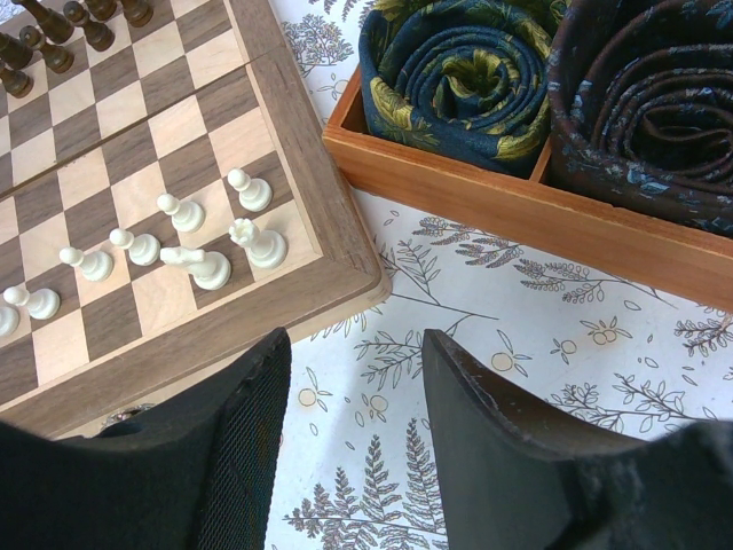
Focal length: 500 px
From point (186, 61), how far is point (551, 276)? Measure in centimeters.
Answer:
approx 22.6 cm
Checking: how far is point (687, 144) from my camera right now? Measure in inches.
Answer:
7.3 in from the camera.
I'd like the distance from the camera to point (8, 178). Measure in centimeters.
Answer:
Depth: 28.5 cm.
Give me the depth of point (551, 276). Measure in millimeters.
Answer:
Estimated at 215 mm.
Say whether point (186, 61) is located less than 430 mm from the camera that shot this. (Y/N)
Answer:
Y
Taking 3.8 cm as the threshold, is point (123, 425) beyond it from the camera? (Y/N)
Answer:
Y
